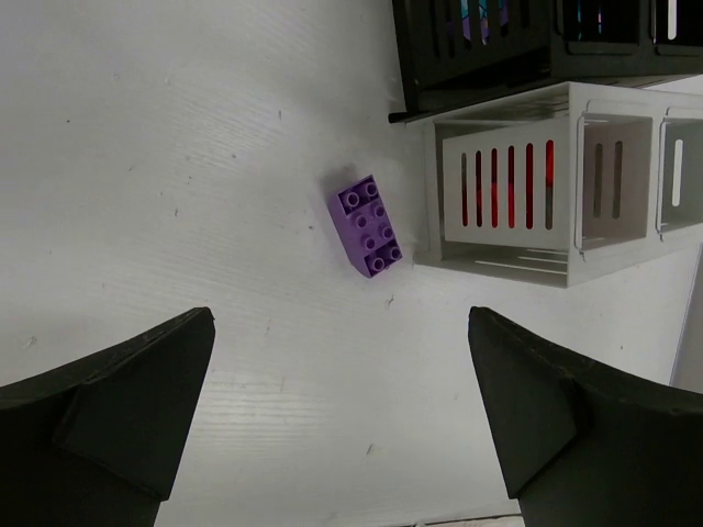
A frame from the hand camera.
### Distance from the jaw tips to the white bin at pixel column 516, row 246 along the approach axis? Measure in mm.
98 mm

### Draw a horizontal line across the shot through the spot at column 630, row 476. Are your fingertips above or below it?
above

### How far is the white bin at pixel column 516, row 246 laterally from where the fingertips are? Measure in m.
right: 0.108 m

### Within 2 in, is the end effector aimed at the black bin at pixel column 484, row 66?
no

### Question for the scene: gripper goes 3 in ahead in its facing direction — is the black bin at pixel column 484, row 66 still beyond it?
yes

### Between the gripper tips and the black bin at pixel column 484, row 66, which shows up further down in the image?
the gripper tips

